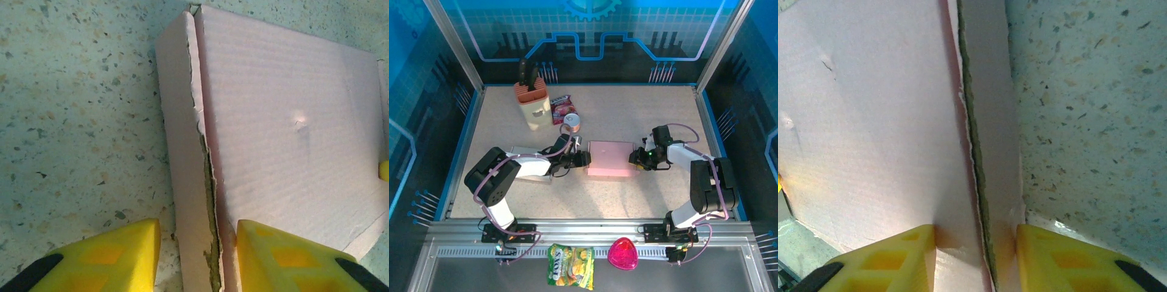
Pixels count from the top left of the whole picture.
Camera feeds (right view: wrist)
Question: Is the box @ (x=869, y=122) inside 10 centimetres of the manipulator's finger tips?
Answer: Yep.

